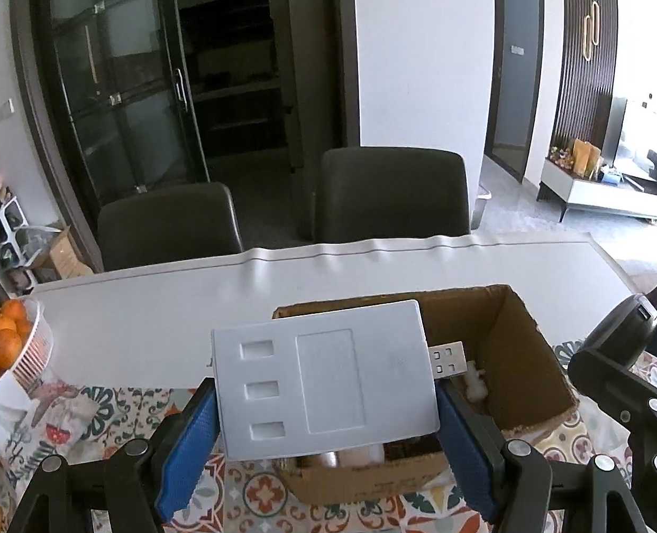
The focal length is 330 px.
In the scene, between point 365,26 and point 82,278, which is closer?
point 82,278

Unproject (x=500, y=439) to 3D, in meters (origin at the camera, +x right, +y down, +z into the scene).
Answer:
(0.048, 0.046, 0.071)

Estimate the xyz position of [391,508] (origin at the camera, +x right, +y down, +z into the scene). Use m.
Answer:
(0.066, 0.245, 0.260)

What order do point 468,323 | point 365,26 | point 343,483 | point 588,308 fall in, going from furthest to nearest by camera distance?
point 365,26 → point 588,308 → point 468,323 → point 343,483

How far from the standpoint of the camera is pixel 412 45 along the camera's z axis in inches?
41.38

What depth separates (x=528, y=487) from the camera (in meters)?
0.051

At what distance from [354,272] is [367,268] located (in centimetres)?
2.6

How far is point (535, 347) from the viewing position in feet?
0.804

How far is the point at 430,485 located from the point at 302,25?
1.576 m

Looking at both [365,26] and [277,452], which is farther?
[365,26]

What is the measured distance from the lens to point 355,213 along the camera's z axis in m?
0.764

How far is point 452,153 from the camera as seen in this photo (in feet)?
2.401

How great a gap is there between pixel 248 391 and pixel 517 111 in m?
3.727

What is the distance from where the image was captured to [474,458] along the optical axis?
2.69 inches

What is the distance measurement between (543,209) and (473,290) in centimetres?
260.0

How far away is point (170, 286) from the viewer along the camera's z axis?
557 mm

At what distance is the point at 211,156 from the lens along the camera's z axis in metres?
3.113

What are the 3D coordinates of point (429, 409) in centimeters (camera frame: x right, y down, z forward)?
(3.4, 4.8, 9.8)

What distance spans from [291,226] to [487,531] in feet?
6.384

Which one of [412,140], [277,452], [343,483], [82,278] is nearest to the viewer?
[277,452]

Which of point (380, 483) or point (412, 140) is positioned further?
point (412, 140)

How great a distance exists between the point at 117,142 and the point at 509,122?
3.529m

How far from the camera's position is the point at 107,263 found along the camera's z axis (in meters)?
0.655
